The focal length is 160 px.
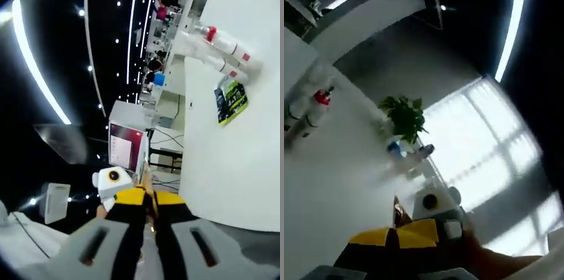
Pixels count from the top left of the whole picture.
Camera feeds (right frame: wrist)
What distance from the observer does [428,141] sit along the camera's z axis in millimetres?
2481

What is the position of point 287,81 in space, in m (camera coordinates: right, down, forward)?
(-0.419, -0.204, 0.358)

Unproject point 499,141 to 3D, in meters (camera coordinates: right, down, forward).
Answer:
(1.190, 0.006, 2.347)

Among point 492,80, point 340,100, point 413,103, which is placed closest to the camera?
point 340,100

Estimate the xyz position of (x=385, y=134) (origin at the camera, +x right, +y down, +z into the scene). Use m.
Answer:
(-0.265, -0.041, 1.094)

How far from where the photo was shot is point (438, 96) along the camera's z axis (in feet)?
8.539

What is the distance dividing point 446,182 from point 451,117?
997 mm

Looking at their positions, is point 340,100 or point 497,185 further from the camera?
point 497,185

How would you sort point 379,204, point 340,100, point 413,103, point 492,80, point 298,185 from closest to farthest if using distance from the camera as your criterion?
point 298,185 < point 379,204 < point 340,100 < point 413,103 < point 492,80

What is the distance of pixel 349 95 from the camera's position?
931 mm

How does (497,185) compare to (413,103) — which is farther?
(497,185)

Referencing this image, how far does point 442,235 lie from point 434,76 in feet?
9.187

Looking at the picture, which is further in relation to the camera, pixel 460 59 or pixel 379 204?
pixel 460 59

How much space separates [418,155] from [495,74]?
6.490 ft

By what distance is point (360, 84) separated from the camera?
9.154ft

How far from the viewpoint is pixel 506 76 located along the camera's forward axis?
253.7 cm

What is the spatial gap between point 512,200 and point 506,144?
85.3 centimetres

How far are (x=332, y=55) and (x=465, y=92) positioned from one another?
2334mm

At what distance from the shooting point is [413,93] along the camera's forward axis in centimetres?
265.1

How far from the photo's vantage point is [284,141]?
0.242 metres

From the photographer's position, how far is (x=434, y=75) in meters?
2.680

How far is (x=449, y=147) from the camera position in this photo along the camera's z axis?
95.37 inches

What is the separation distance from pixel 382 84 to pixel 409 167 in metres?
2.154
